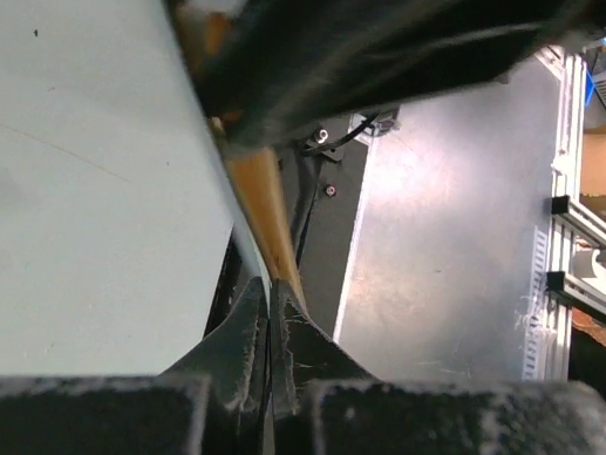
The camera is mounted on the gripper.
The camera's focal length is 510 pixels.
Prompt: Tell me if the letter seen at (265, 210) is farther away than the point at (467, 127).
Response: No.

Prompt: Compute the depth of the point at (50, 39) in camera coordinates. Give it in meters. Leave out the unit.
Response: 0.36

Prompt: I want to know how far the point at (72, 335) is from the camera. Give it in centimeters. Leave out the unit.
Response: 35

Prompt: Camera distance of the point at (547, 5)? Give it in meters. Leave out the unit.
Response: 0.11

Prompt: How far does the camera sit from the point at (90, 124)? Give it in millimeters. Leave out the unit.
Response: 375

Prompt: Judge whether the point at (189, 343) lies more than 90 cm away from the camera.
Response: No.

